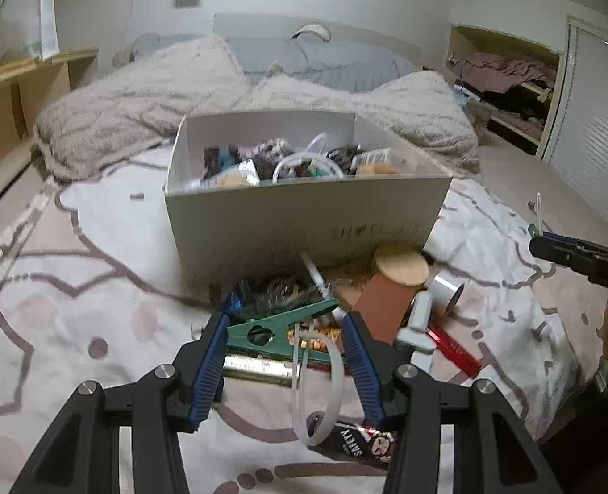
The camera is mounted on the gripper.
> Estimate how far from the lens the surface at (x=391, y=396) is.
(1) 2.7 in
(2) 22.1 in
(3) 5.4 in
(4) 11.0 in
1
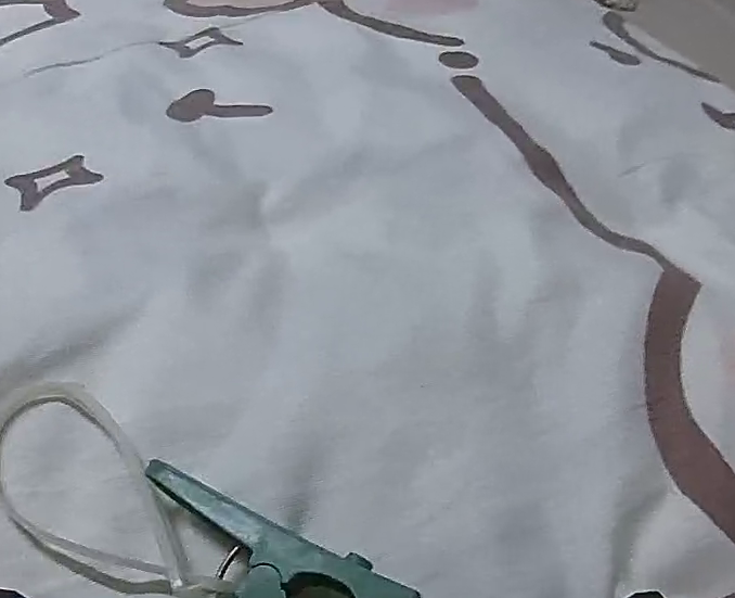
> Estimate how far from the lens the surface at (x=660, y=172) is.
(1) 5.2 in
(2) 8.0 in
2
